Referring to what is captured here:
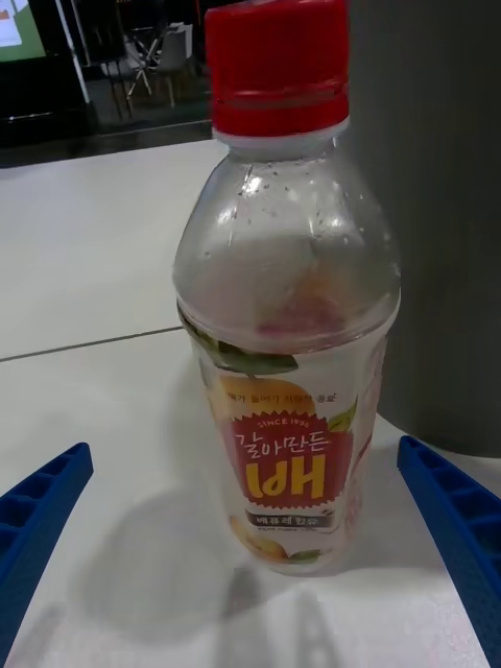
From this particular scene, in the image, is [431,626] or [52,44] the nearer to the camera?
[431,626]

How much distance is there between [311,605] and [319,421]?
112mm

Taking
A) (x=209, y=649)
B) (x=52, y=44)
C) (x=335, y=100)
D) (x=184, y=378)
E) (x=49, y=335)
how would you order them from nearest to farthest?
(x=335, y=100), (x=209, y=649), (x=184, y=378), (x=49, y=335), (x=52, y=44)

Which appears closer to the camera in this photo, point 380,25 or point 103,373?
point 380,25

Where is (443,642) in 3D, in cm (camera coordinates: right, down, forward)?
(8.0, 12.6, 16.8)

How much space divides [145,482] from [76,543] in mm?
46

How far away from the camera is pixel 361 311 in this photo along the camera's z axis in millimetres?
108

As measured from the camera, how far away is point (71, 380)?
311 mm

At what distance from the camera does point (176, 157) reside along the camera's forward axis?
28.97 inches

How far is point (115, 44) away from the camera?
151.51 inches

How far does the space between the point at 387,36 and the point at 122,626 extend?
25.7 cm

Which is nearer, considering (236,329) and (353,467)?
(236,329)

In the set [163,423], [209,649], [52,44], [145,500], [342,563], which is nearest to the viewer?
[209,649]

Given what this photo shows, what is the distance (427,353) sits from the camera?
20.1 centimetres

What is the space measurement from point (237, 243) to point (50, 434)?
23.3 cm

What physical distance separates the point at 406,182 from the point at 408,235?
0.02 meters

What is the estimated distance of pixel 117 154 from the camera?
787 mm

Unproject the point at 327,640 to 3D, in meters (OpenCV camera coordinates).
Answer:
(0.033, 0.129, 0.172)

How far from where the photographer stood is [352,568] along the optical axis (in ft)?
0.63

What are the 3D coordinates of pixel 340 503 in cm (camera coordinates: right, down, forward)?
(3.6, 6.6, 16.1)

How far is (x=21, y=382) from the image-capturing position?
31.4 cm

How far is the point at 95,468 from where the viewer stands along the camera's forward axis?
0.818 feet

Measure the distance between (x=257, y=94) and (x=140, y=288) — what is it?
334 mm
